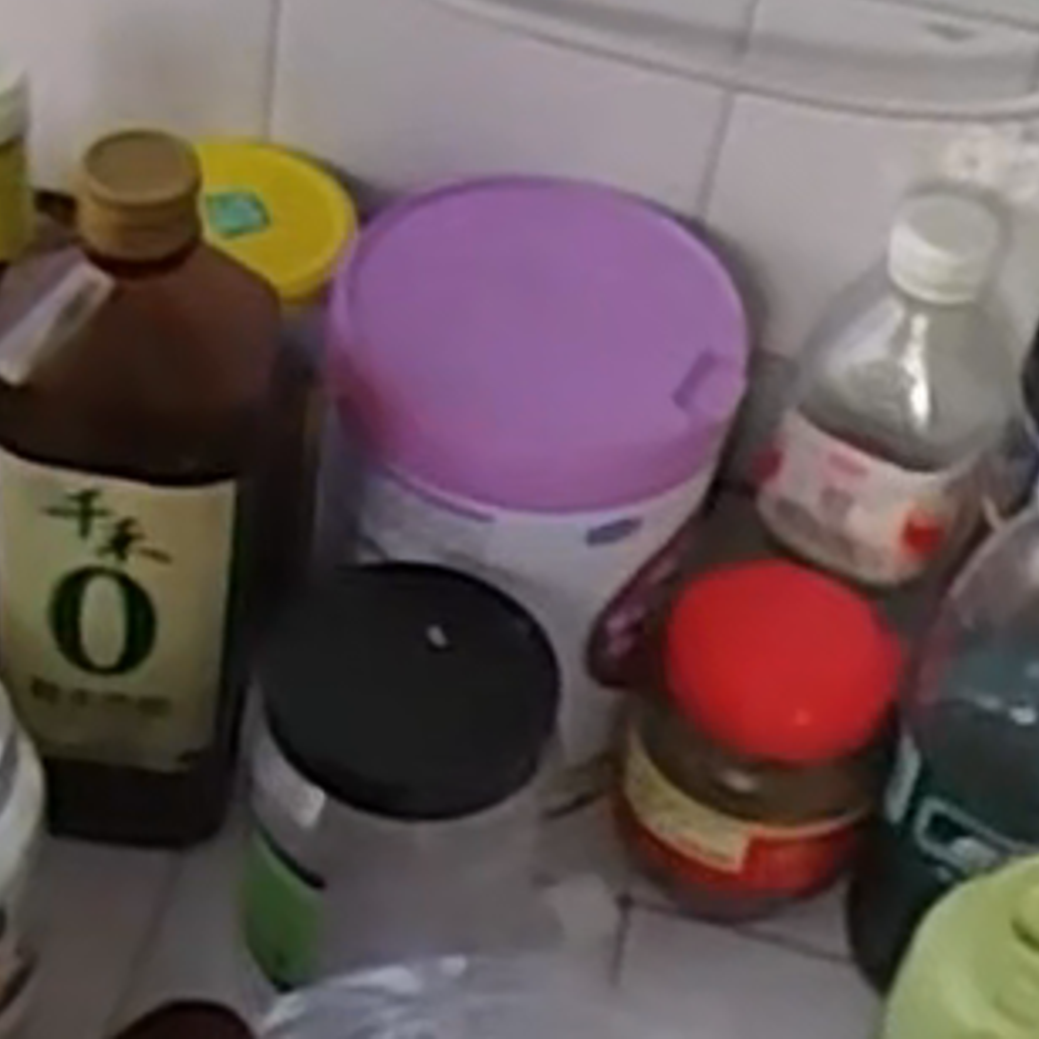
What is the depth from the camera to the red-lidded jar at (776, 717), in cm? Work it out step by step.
Edge pixels: (758, 559), (758, 918)
Actual span across the view ≈ 11.7 cm
Span in the image = 918 - 559 = 359 px
Focal length ≈ 2430 px
Depth = focal length * actual span / span in the image = 2430 * 11.7 / 359 = 79.2 cm
